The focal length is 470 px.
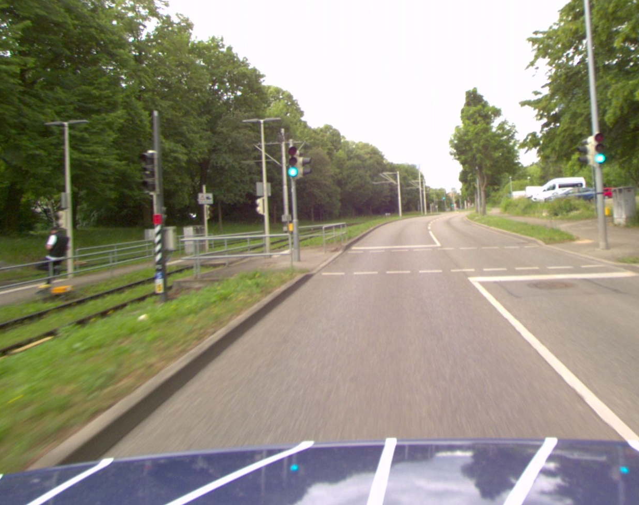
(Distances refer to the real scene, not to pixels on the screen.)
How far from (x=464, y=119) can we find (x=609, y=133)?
25.2 m

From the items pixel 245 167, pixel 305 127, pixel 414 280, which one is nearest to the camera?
pixel 414 280

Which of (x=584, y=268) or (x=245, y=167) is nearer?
(x=584, y=268)

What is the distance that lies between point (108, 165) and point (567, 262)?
22.2 metres

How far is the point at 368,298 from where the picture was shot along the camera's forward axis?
8423 millimetres

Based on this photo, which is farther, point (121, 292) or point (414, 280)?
point (121, 292)

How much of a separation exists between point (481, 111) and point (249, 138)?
18990 millimetres

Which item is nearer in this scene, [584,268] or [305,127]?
[584,268]

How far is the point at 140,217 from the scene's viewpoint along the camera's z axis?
43230mm

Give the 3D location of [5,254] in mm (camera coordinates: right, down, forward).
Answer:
(-13515, -70, 23511)

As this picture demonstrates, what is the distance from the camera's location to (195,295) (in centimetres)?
1124

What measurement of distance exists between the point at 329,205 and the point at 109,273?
49888 millimetres

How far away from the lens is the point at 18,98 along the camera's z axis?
23108mm

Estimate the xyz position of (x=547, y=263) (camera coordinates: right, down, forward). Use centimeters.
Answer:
(606, 31, 1182)

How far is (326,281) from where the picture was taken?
34.7 feet

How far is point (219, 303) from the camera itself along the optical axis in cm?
767

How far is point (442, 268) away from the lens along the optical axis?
38.9ft

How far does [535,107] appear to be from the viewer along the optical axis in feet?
65.4

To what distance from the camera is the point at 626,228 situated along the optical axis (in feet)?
54.7

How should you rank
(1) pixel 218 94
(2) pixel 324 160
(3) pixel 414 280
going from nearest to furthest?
(3) pixel 414 280 → (1) pixel 218 94 → (2) pixel 324 160

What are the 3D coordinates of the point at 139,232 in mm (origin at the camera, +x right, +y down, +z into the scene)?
(-12300, -1590, 35853)

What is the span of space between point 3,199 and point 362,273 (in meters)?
25.3

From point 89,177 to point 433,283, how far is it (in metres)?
21.4
